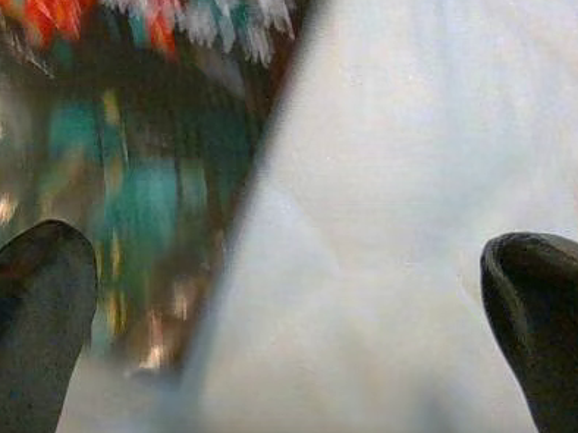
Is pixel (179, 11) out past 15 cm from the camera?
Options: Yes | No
Yes
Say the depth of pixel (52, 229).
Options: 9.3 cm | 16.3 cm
9.3 cm
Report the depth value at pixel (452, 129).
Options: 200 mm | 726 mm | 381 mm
200 mm
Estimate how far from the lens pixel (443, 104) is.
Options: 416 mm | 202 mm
202 mm
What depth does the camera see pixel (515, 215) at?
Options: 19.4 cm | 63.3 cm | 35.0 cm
19.4 cm
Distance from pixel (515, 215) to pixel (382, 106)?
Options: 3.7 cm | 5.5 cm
5.5 cm
